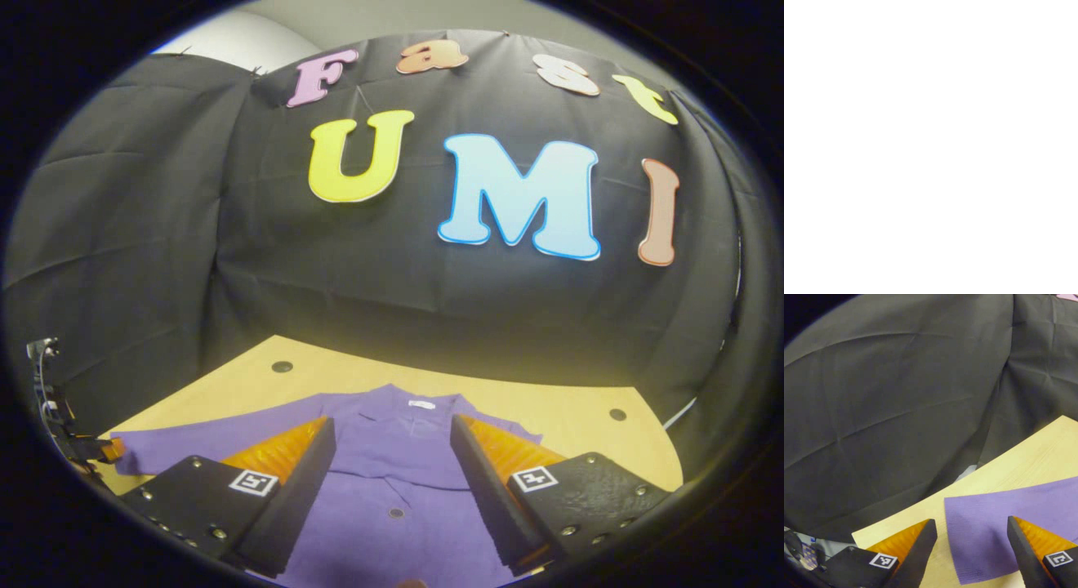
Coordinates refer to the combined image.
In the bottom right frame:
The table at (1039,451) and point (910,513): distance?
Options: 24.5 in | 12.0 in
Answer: 12.0 in
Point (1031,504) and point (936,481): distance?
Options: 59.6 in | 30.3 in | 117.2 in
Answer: 30.3 in
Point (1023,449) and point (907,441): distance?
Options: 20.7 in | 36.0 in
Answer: 20.7 in
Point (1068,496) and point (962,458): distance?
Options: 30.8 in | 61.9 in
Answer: 30.8 in
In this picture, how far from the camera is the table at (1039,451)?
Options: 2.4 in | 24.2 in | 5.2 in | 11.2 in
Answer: 11.2 in
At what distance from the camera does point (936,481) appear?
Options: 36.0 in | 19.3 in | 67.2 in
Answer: 36.0 in
